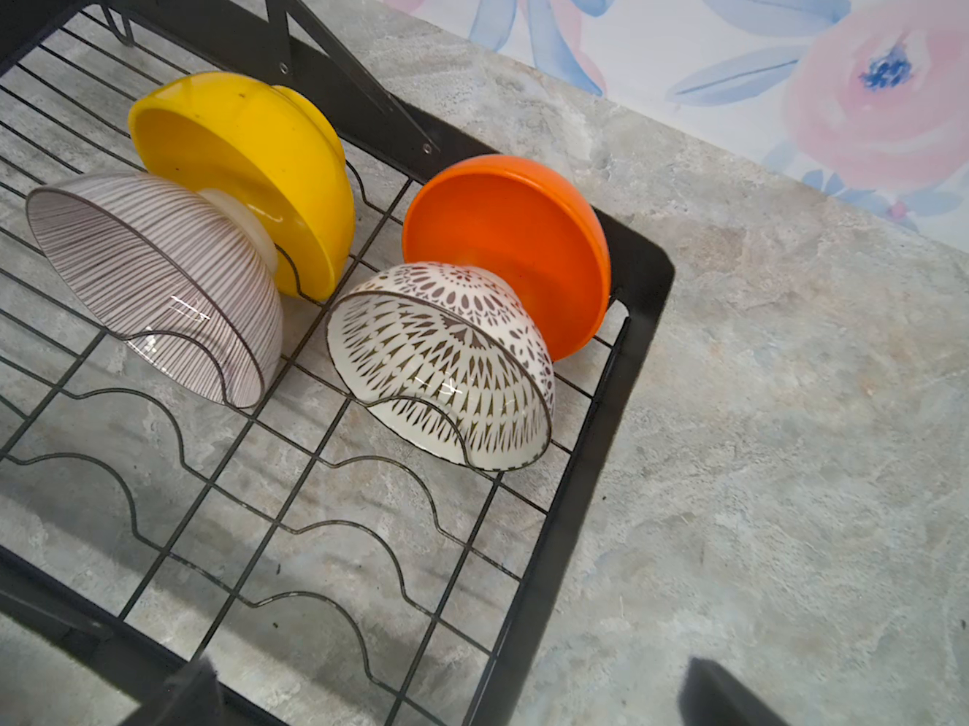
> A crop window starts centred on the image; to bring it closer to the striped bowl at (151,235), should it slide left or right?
Left.
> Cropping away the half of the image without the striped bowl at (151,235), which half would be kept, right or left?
Left.
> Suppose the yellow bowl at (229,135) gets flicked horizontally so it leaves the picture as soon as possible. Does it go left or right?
Left.
